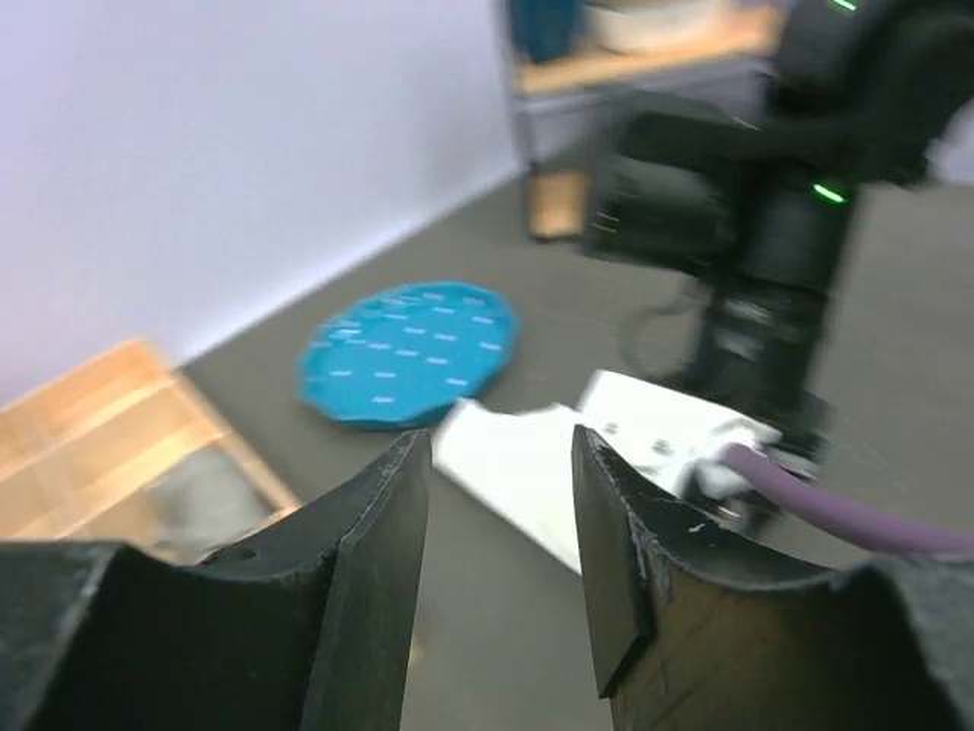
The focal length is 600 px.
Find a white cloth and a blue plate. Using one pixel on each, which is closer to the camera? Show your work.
White cloth: pixel (509, 460), depth ≈ 43.0 cm
Blue plate: pixel (414, 349), depth ≈ 54.9 cm
Compare the depths: 43.0 < 54.9
Answer: white cloth
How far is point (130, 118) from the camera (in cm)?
54.7
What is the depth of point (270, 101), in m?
0.628
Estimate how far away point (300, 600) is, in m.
0.061
